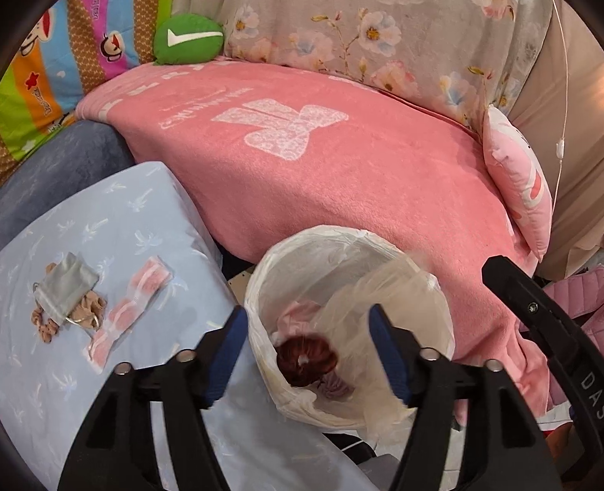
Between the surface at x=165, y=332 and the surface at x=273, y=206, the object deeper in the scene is the surface at x=273, y=206.
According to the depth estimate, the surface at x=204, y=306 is 0.238 m from the camera.
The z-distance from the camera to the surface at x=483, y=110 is 0.519 m.
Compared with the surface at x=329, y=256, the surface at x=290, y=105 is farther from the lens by 0.146 m.
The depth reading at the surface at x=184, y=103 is 0.446 m.
